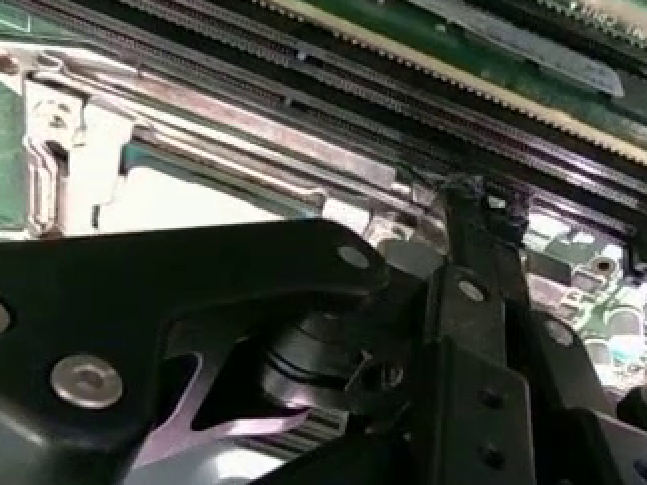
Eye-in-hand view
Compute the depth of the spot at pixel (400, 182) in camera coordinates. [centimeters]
I'd say 16 centimeters.
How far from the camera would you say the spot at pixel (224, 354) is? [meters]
Somewhere near 0.10 meters.
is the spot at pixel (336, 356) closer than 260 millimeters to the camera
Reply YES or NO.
YES
